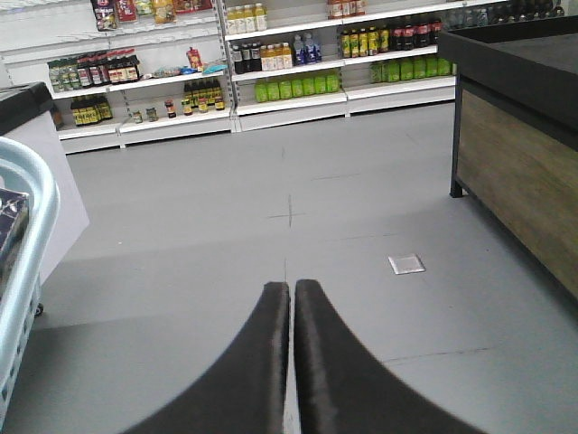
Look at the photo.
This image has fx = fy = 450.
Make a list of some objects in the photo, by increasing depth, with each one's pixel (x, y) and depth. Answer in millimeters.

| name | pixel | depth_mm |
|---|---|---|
| light blue metal basket | [22, 170] | 306 |
| silver square floor plate | [408, 264] | 1712 |
| yellow bottle | [249, 18] | 3317 |
| yellow bottle | [261, 22] | 3335 |
| small glass jar | [169, 105] | 3590 |
| small glass jar | [187, 108] | 3601 |
| small glass jar | [152, 115] | 3608 |
| white shelf unit | [52, 31] | 3610 |
| white shelf unit | [285, 20] | 3612 |
| green bottle | [429, 59] | 3615 |
| green bottle | [285, 86] | 3624 |
| small glass jar | [203, 108] | 3625 |
| green bottle | [272, 87] | 3628 |
| green bottle | [419, 62] | 3629 |
| green bottle | [308, 81] | 3631 |
| green bottle | [260, 88] | 3633 |
| green bottle | [320, 82] | 3642 |
| green bottle | [406, 71] | 3662 |
| green bottle | [297, 90] | 3665 |

